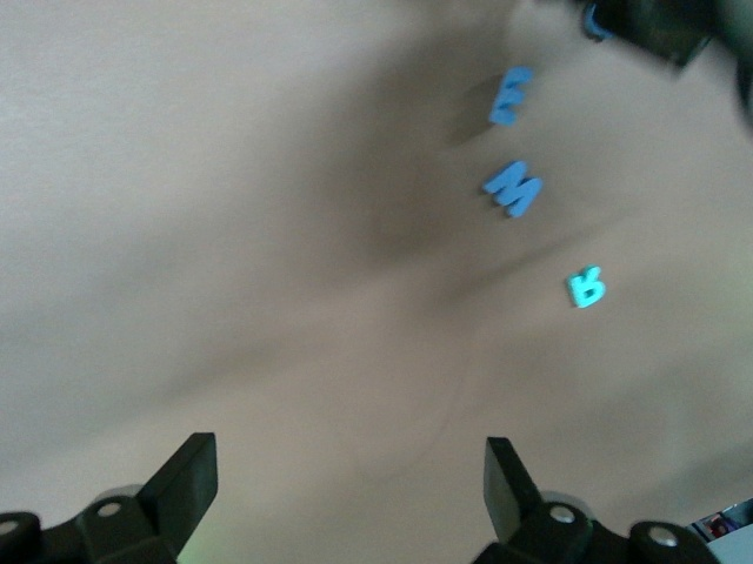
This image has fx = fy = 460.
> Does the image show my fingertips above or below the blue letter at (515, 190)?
In the image, the fingertips are below the blue letter at (515, 190).
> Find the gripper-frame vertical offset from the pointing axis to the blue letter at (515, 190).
Move 118 mm up.
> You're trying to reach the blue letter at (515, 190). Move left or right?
Easy: right.
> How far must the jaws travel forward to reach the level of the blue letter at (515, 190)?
The blue letter at (515, 190): 189 mm.
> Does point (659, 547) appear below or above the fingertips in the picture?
In the picture, point (659, 547) is below the fingertips.
